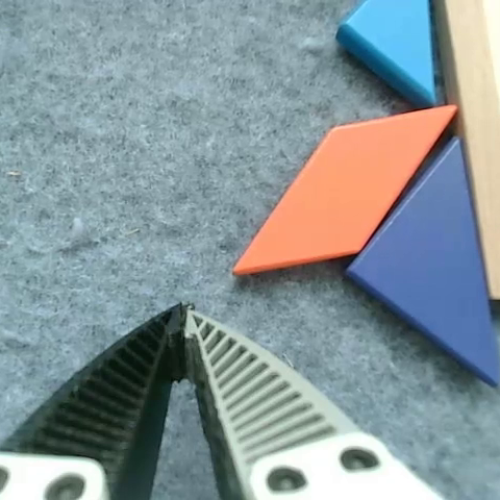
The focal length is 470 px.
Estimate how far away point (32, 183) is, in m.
0.146
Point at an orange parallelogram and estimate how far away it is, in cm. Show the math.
Pixel: (347, 188)
Opposite edges: (306, 163), (384, 217)
Size in the image = sqrt((384 - 306)^2 + (217 - 163)^2) = 95 px
True size: about 2.5 cm
Depth = focal length * true size / size in the image = 470 * 2.5 / 95 = 12.4 cm
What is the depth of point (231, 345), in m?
0.112
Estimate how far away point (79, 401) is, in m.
0.093
